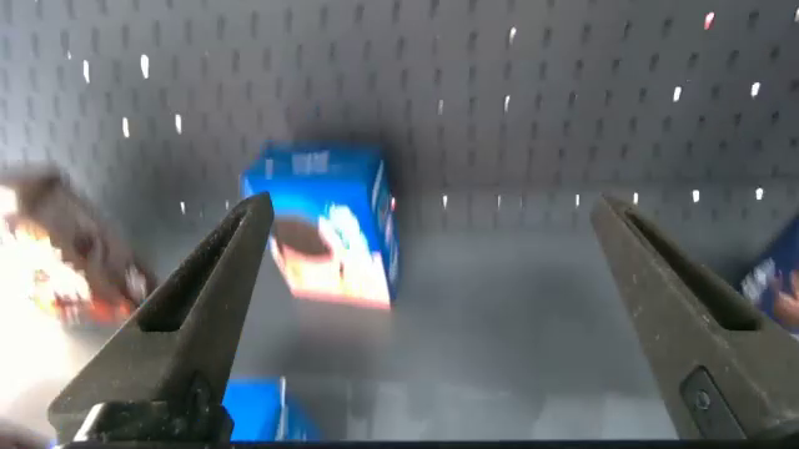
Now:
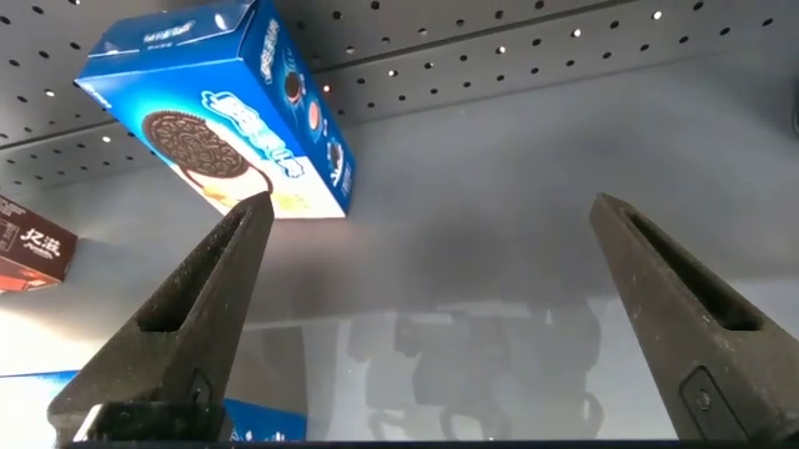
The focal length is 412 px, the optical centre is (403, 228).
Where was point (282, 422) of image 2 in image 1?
out of view
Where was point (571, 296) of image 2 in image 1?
[564, 397]
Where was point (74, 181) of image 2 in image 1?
[161, 230]
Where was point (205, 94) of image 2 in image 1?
[328, 202]
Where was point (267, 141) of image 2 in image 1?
[355, 238]
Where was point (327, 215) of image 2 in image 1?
[376, 298]
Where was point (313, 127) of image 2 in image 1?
[387, 233]
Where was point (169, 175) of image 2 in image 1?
hidden
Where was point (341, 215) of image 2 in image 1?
[387, 302]
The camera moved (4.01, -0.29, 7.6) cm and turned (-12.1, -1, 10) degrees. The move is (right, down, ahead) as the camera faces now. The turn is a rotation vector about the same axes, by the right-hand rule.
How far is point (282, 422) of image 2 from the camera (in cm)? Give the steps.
Same point in image 1: out of view, so can't triangulate
Estimated depth ≈ 20.2 cm
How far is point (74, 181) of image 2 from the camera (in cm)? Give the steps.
Same point in image 1: (161, 230)
Lens distortion: small
With the camera's turn undone = (161, 230) rotated by (12.1, 1, -10) degrees = (165, 185)
Disparity in x = 165 - 74 = 91 px
Pixels from centre = 165 - 403 = -238 px
Depth = (focal length · move right - pixels from centre · move ahead) / disparity = (412 · 4.01 - (-238) · 7.6) / 91 = (1652.12 - (-1808.8)) / 91 = 3460.92 / 91 = 38.0 cm
